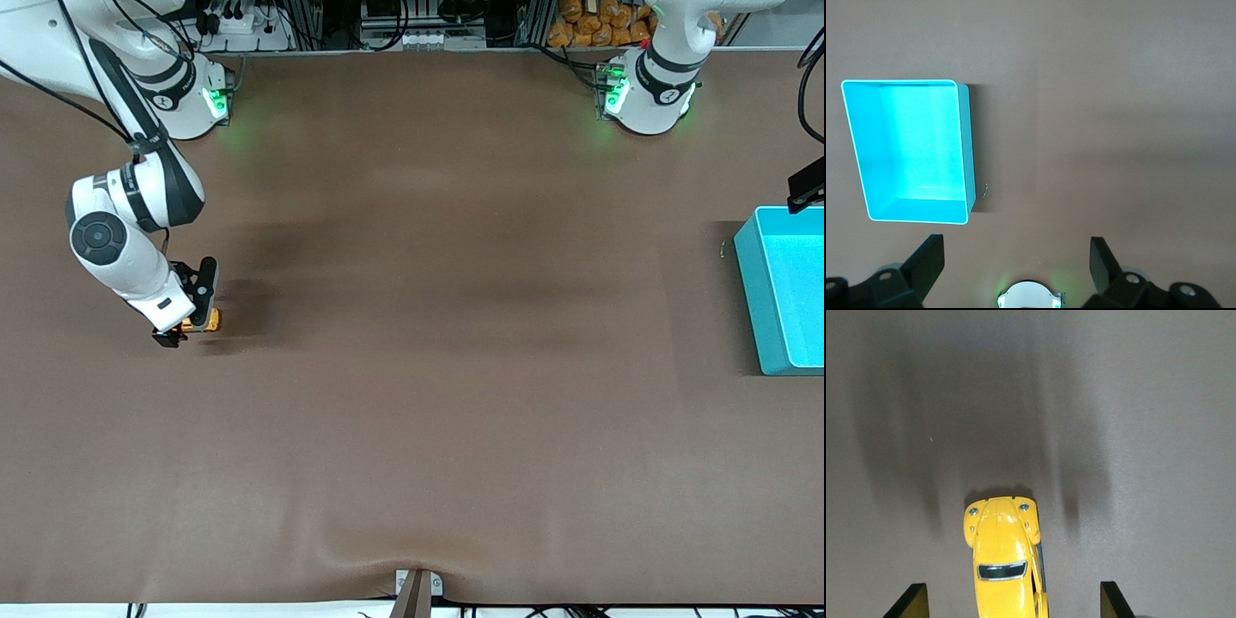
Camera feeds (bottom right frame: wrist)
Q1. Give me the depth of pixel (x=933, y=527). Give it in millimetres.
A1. About 200 millimetres

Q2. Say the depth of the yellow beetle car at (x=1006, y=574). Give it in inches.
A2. About 6.1 inches

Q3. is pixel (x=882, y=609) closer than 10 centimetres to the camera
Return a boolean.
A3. False

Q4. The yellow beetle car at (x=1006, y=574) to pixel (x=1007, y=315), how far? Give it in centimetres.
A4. About 14.4 centimetres

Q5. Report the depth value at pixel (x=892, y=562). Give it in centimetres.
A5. About 20.6 centimetres

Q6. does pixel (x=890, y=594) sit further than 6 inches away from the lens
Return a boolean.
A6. True

